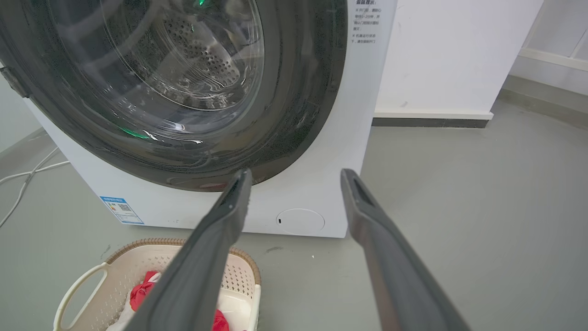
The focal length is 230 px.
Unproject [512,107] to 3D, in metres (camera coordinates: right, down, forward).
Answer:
(1.068, -0.268, 1.058)

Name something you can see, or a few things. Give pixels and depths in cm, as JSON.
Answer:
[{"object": "basket", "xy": [128, 271], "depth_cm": 44.8}]

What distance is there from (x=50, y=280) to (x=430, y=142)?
4.127 feet

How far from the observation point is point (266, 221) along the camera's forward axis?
54.3cm

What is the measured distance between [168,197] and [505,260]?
79.7cm

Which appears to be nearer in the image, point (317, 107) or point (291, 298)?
point (317, 107)

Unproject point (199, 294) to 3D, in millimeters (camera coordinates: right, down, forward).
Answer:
(-27, 39, 66)

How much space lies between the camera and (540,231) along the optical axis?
0.555 meters

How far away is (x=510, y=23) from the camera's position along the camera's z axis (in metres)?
0.709

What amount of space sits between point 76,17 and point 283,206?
1.520 feet

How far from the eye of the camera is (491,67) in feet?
2.645

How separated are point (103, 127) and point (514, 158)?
1.185m

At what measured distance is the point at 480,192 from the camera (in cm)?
67.5

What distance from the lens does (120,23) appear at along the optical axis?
0.342m

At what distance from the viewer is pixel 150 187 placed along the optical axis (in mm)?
506

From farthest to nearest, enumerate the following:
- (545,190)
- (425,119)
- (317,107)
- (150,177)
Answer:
(425,119) → (545,190) → (150,177) → (317,107)

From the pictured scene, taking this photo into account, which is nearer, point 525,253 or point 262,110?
point 262,110

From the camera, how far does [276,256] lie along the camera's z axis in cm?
56.1
